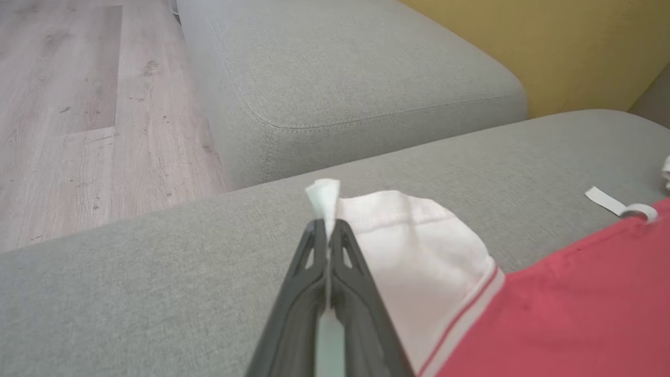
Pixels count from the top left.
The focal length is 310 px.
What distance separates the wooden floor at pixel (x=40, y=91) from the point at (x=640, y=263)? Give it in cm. Roughly 149.1 cm.
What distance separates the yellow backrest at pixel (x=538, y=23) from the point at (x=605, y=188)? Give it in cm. Roughly 44.4 cm.
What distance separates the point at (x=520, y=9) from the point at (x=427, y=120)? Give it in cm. Roughly 36.4 cm.
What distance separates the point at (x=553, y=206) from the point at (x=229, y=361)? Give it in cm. Roughly 29.4 cm.
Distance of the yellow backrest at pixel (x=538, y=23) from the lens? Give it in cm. Roughly 59.6 cm.
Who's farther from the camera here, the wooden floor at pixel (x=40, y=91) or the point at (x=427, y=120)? The wooden floor at pixel (x=40, y=91).
